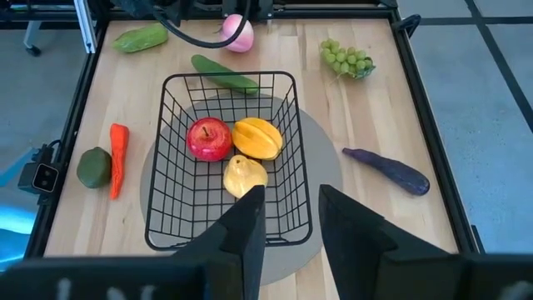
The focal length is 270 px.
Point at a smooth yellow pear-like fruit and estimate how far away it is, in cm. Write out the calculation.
Pixel: (245, 172)
Edge pixels: (224, 182), (261, 165)
Size in the image = sqrt((261 - 224)^2 + (182 - 165)^2) = 41 px
Physical size: about 7.0 cm
Distance from the camera = focal length * physical size / size in the image = 270 * 7.0 / 41 = 46.1 cm
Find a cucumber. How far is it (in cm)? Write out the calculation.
Pixel: (137, 40)
Edge pixels: (137, 29), (142, 49)
Size in the image = sqrt((142 - 137)^2 + (49 - 29)^2) = 21 px
Physical size: about 4.7 cm
Distance from the camera = focal length * physical size / size in the image = 270 * 4.7 / 21 = 60.4 cm
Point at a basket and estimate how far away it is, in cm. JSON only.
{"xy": [189, 201], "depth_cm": 49.6}
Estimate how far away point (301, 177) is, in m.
0.518
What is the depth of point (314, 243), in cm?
46.9
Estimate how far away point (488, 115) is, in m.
1.568
